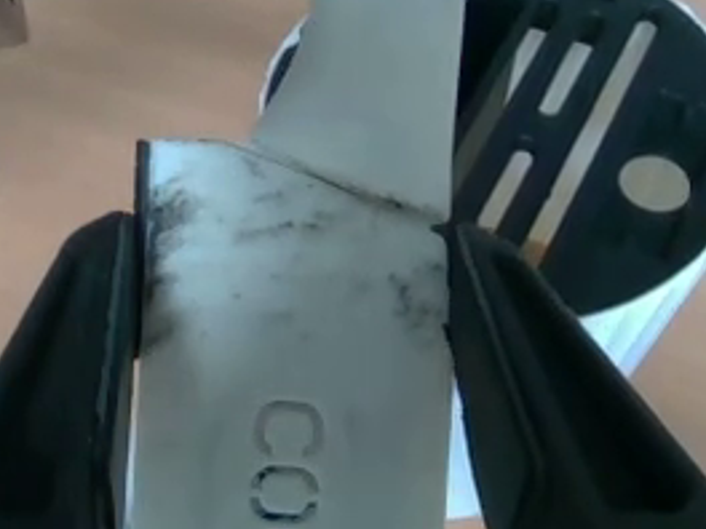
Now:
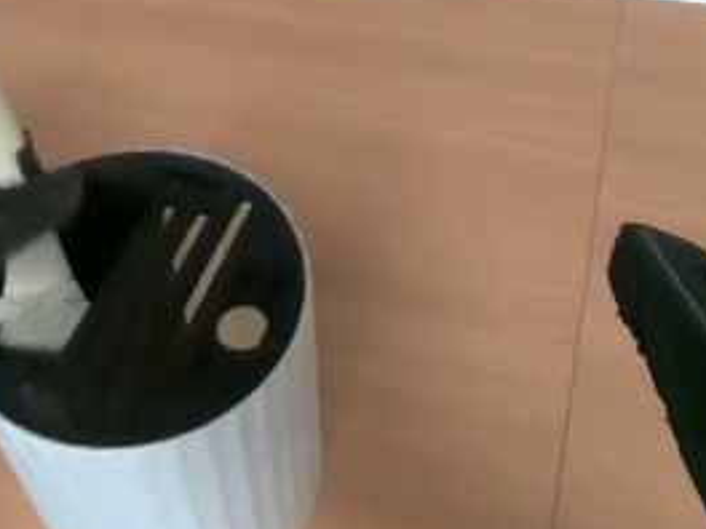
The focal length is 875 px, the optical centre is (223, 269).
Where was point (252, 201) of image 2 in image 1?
[658, 20]
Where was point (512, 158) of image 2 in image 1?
out of view
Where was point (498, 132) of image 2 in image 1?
out of view
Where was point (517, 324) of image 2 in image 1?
out of view
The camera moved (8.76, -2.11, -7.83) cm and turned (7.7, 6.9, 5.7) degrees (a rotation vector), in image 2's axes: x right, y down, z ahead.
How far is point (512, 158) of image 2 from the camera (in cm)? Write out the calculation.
In image 1: out of view, so can't triangulate
Depth by eye ≈ 65.7 cm
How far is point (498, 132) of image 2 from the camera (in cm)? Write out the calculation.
In image 1: out of view, so can't triangulate
Depth by eye ≈ 67.4 cm
